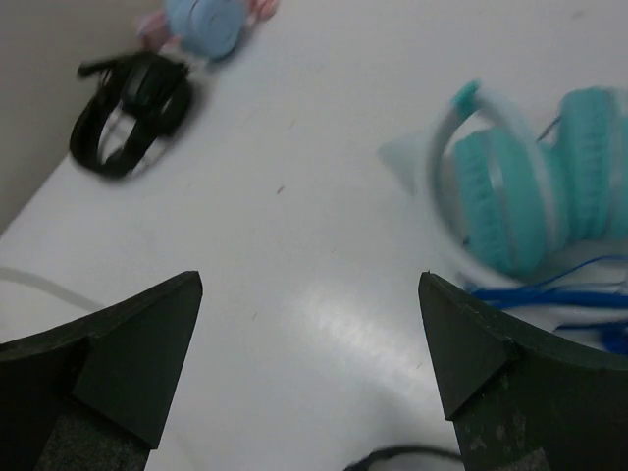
If someone slid the round padded earcup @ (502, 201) over to the black headset, would it travel up or down in the frame?
(1) down
(2) up
=> 2
Taking the black headset as reference, does the round padded earcup lie to the right or left of it in the picture?
(1) right
(2) left
=> 1
Seen from the camera, does the round padded earcup have to move closer or farther to get over to the black headset?
(1) farther
(2) closer
=> 1
